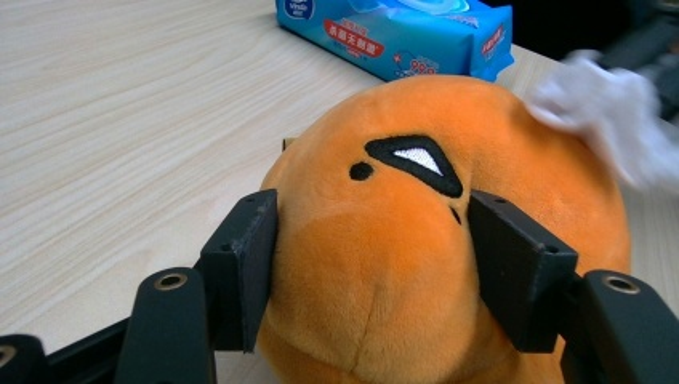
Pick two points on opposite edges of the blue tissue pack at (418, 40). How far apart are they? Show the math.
True span ≈ 18.3 cm
Endpoints: (309, 40), (511, 40)
Span in pixels = 511 − 309 = 202 px
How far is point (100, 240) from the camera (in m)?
0.154
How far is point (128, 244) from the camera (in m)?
0.156
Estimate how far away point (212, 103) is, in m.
0.238
